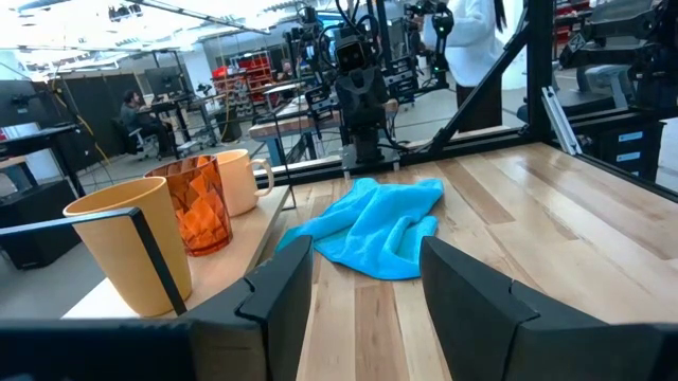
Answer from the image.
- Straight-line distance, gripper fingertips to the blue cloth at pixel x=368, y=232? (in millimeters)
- 370 millimetres
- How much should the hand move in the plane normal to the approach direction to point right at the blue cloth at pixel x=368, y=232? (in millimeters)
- right by 26 millimetres, down by 157 millimetres
